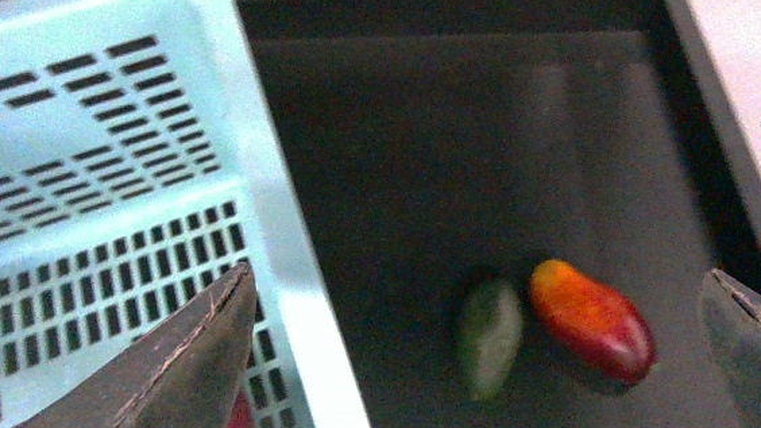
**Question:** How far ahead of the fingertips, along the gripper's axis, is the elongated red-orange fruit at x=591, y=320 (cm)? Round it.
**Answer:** 25 cm

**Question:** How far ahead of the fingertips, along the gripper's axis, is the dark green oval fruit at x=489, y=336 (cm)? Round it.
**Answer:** 24 cm

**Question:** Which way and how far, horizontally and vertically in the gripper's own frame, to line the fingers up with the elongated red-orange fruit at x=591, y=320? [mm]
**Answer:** right: 125 mm / down: 269 mm

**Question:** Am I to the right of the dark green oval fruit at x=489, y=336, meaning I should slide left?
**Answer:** nope

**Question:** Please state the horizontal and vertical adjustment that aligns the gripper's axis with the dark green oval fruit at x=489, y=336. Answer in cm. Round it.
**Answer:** right: 4 cm / down: 28 cm

